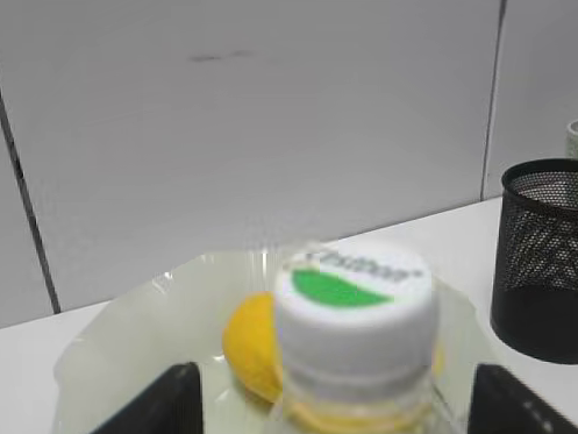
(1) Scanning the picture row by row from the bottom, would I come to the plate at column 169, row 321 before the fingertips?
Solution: No.
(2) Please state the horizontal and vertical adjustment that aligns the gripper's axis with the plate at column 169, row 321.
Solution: Go 9.2 cm to the left and 8.7 cm down.
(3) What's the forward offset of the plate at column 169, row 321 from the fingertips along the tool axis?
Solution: Close to 19.9 cm.
